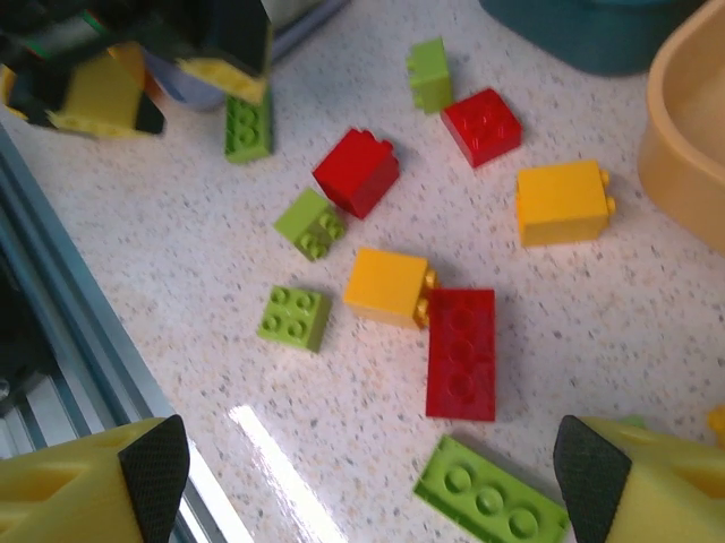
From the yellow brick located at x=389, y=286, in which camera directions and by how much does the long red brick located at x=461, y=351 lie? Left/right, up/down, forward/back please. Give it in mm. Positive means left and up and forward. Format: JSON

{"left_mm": -34, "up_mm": -31, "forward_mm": -11}

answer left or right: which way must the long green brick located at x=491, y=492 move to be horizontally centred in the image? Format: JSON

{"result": "left"}

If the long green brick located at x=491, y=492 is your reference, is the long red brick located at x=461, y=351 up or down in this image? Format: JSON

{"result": "up"}

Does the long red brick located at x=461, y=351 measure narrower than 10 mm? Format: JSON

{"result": false}

